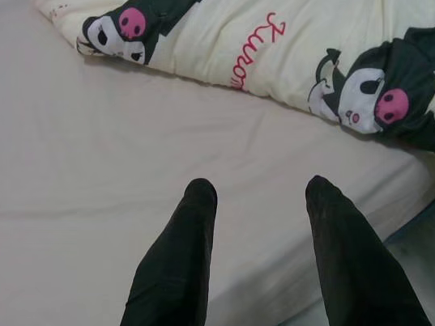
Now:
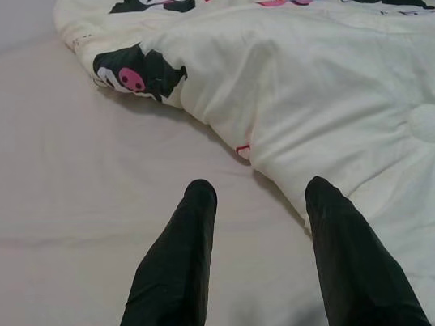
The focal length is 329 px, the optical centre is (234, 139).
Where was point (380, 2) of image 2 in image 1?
out of view
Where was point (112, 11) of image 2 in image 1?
out of view
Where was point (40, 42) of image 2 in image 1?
[11, 7]
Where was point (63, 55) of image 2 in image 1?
[40, 24]
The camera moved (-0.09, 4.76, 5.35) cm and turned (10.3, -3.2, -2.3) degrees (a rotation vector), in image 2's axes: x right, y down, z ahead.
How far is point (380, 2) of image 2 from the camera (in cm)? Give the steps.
Match in image 1: out of view, so can't triangulate
Depth ≈ 57.5 cm
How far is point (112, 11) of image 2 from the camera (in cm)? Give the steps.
Match in image 1: out of view, so can't triangulate
Depth ≈ 69.5 cm
